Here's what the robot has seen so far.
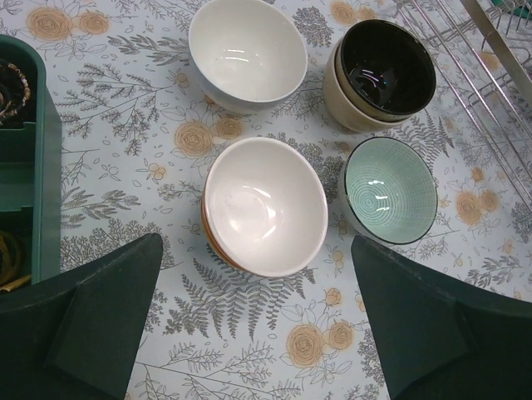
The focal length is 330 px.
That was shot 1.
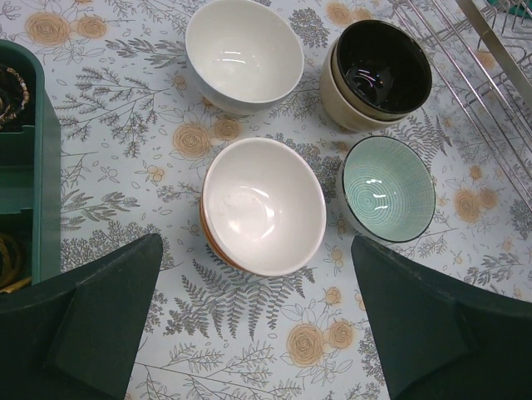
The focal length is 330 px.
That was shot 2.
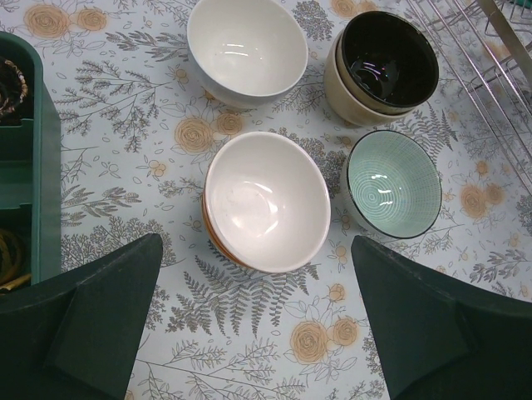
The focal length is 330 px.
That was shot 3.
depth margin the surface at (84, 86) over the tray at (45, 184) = 88 mm
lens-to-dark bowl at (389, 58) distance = 368 mm
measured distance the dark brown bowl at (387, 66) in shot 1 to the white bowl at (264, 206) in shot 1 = 220 mm
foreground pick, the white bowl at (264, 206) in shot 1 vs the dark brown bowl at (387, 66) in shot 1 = the white bowl
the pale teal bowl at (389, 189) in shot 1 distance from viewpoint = 368 mm
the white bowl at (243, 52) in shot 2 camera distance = 353 mm
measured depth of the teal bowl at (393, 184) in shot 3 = 362 mm
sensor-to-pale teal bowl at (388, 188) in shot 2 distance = 367 mm
